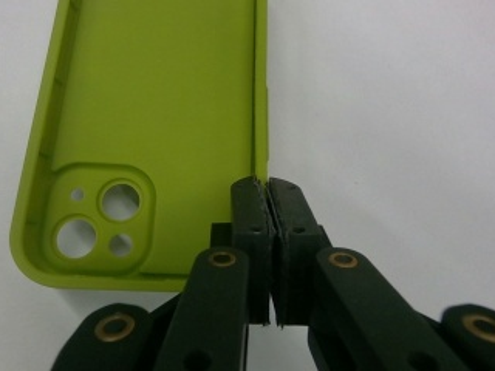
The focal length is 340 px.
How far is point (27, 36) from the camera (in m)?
0.15
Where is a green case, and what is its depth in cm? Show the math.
Location: (149, 132)
Opposite edges: (28, 145), (266, 145)
Size in pixels = 266 - 28 = 238 px
Actual size ≈ 6.5 cm
Distance from the camera = focal length · actual size / size in pixels = 340 · 6.5 / 238 = 9.3 cm
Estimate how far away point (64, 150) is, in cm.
9.6
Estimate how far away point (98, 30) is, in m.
0.11
